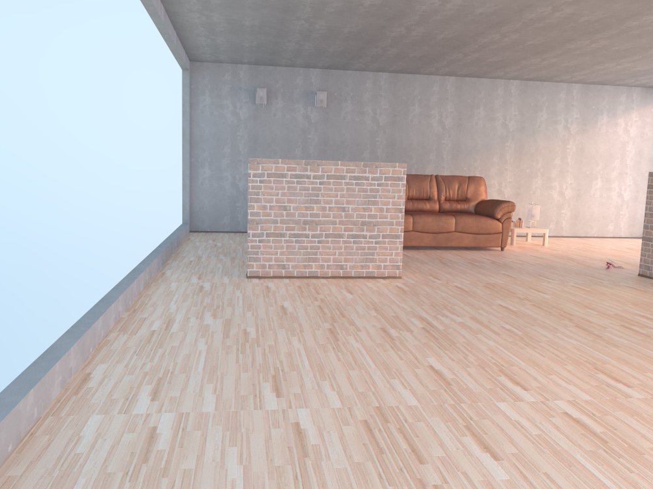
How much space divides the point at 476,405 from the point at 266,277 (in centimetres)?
295

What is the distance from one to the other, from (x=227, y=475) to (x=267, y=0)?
175 inches

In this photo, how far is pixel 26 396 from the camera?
205 cm

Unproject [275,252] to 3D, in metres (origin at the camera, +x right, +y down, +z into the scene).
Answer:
(-0.46, 0.07, 5.10)

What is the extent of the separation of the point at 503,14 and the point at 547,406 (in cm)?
414

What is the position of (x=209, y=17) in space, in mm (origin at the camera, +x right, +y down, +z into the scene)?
(-1183, -2293, 5778)

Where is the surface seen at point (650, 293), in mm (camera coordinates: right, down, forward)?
(2796, 425, 4952)

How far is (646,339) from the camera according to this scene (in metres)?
3.52

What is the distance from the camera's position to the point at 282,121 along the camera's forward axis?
854cm

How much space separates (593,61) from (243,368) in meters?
6.64

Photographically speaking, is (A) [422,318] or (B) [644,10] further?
(B) [644,10]

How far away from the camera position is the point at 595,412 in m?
2.39

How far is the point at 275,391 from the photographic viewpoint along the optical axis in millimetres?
2516

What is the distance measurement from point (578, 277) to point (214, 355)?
4.08 m

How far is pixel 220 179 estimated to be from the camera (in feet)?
28.0

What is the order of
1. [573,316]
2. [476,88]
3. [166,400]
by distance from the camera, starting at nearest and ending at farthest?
[166,400]
[573,316]
[476,88]

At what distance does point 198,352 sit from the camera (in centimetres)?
301

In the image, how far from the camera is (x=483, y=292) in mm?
4791

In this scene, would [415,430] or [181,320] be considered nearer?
[415,430]

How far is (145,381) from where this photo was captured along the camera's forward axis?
2.58m

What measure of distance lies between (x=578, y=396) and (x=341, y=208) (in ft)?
9.62

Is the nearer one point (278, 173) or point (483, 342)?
point (483, 342)

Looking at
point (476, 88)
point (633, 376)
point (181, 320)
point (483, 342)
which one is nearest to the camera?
point (633, 376)
